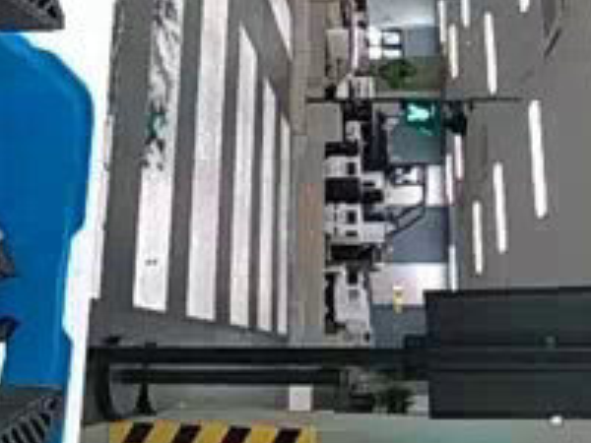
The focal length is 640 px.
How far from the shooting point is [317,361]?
1.667 metres

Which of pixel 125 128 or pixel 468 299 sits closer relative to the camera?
pixel 468 299

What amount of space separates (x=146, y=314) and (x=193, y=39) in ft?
5.217

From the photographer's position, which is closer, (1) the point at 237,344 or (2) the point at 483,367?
(2) the point at 483,367

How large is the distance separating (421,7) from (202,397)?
5768mm

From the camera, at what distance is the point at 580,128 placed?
533.3 centimetres

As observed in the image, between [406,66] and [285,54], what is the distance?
5.715 ft

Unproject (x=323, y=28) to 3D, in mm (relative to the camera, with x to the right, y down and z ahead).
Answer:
(338, -2345, 7692)

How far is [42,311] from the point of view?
0.487m

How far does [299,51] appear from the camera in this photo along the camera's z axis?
23.007ft

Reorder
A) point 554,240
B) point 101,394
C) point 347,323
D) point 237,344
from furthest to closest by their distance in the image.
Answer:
point 347,323 > point 554,240 > point 237,344 > point 101,394

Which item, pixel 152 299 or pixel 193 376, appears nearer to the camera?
pixel 193 376

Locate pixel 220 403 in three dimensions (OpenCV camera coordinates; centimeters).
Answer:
(-47.2, 113.6, 405.0)

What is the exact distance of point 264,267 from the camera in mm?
5497

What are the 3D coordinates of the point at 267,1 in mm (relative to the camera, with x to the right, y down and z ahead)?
(-258, -2023, 5826)

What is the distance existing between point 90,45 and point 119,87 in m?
2.005

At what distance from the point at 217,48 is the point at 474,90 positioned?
4042 mm

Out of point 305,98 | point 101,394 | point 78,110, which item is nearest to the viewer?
point 78,110

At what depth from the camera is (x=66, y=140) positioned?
51.9 cm

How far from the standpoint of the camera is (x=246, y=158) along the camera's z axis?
4882 millimetres

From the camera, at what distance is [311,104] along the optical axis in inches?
292.21

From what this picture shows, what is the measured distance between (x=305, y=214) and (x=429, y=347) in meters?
6.009

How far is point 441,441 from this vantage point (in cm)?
229.8
